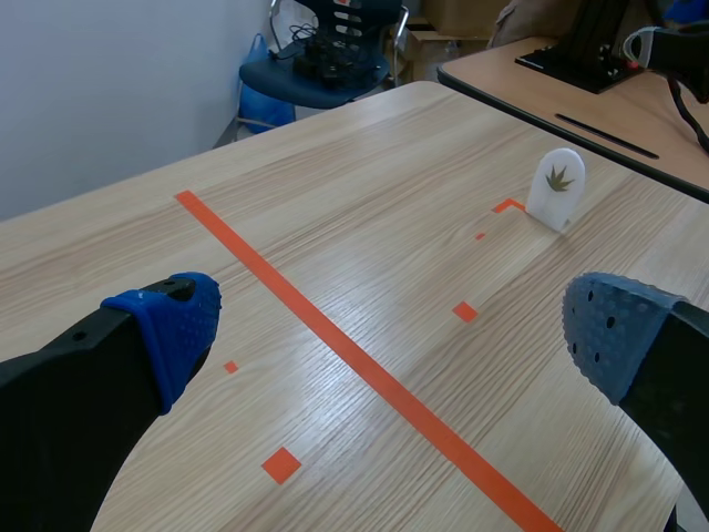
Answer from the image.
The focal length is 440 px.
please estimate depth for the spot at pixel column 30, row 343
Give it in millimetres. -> 354 mm
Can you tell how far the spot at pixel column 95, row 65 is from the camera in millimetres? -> 1120 mm
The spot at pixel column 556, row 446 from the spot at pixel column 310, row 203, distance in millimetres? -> 354 mm
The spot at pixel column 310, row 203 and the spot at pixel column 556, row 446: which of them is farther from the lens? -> the spot at pixel column 310, row 203
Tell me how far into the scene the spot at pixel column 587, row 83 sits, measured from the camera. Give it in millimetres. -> 868 mm
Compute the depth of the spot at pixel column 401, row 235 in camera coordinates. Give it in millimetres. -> 492 mm
